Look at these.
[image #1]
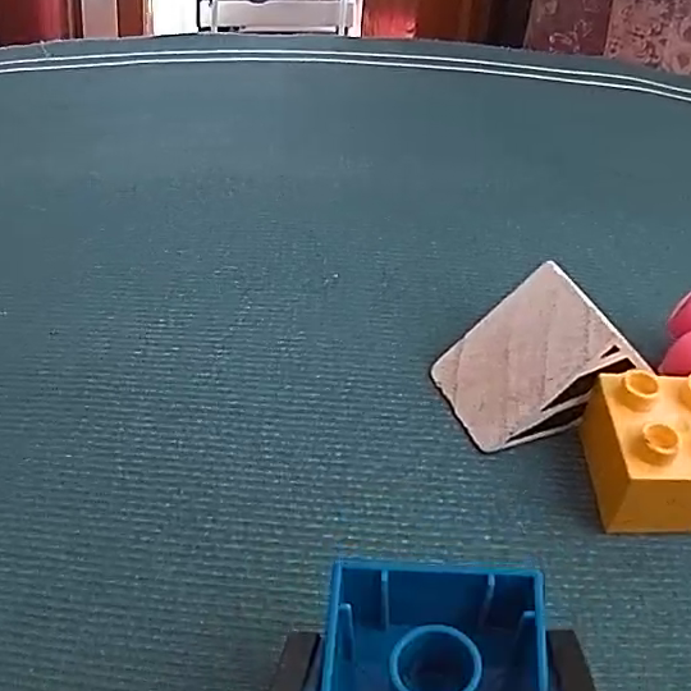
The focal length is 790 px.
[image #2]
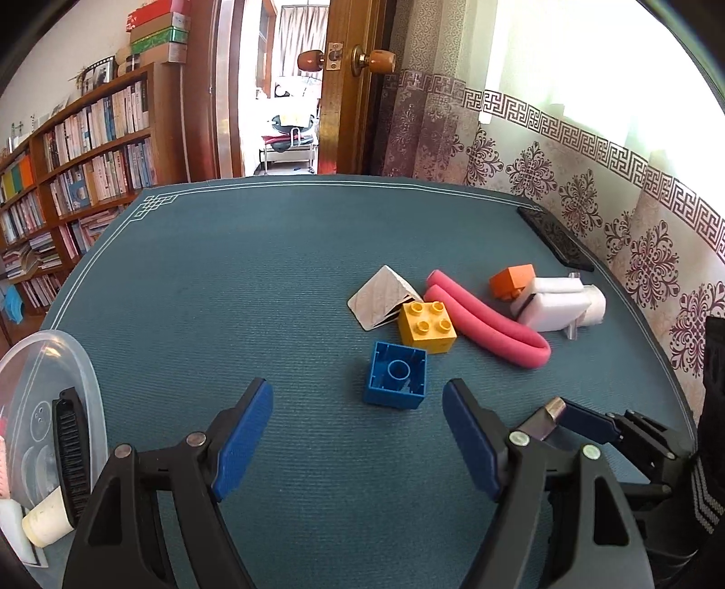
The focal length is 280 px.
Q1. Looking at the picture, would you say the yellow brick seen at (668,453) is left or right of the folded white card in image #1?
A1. Right.

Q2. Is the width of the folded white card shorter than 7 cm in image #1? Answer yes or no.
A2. Yes.

